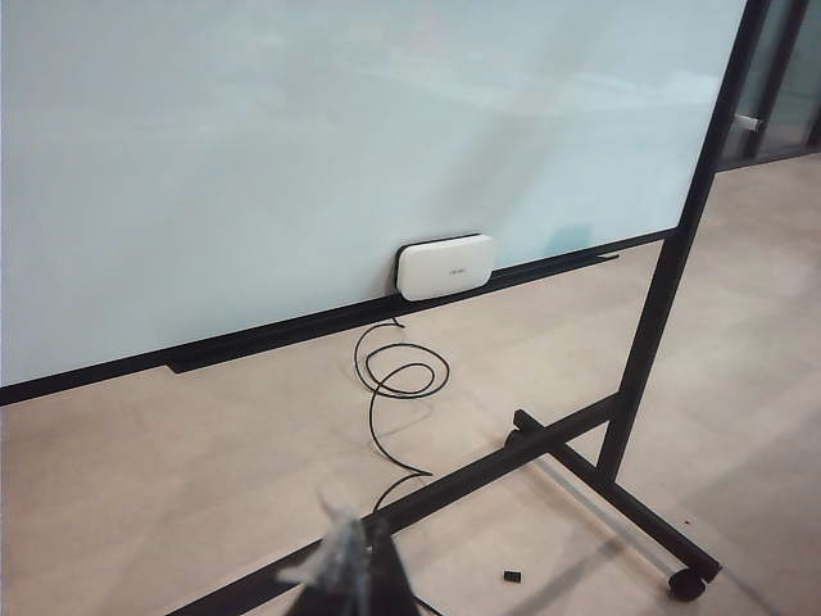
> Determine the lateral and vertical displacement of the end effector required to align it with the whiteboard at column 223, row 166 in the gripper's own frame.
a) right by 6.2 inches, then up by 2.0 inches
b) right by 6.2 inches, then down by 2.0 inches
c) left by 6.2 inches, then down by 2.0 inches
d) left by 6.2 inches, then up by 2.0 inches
c
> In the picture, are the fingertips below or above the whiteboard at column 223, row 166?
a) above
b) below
b
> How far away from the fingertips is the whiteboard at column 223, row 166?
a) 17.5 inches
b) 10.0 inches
a
